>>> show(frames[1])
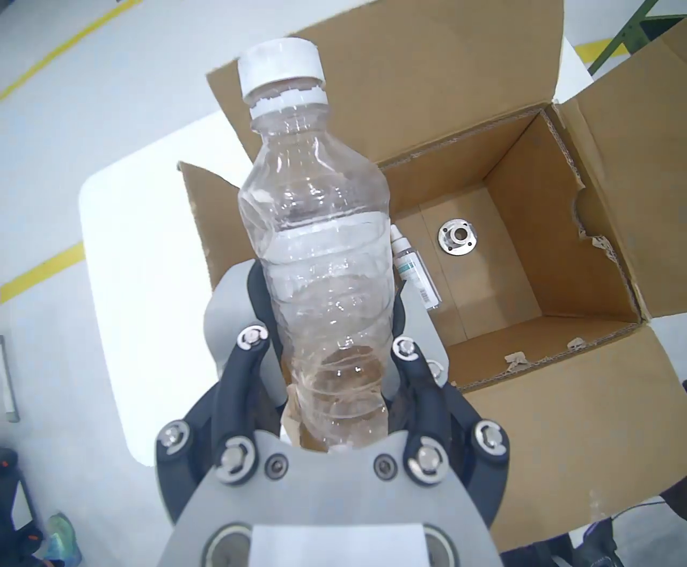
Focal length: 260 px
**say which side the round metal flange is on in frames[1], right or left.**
right

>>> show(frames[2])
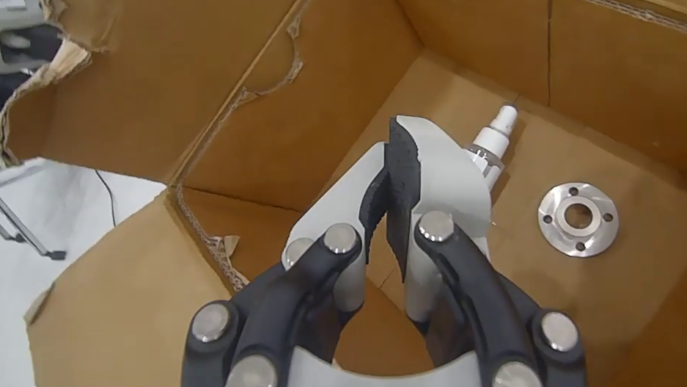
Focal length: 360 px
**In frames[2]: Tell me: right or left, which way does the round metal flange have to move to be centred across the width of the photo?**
left

